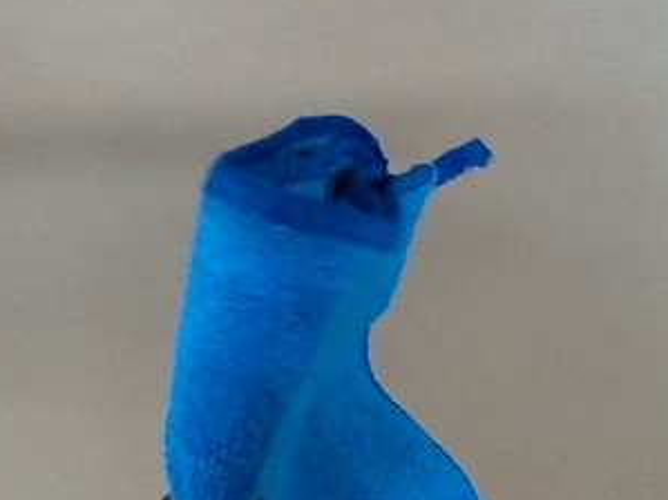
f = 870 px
Question: Point 112,402 vs point 416,456: how much deeper into the scene is the first?
Answer: Approximately 0.424 metres.

Question: Report the depth difference of point 34,454 with respect to point 255,489.
Answer: Approximately 0.467 metres.

Question: please estimate depth for point 360,193
Answer: Approximately 0.141 metres.

Question: Now find how far point 360,193 is from point 485,349.
Answer: Approximately 0.366 metres.

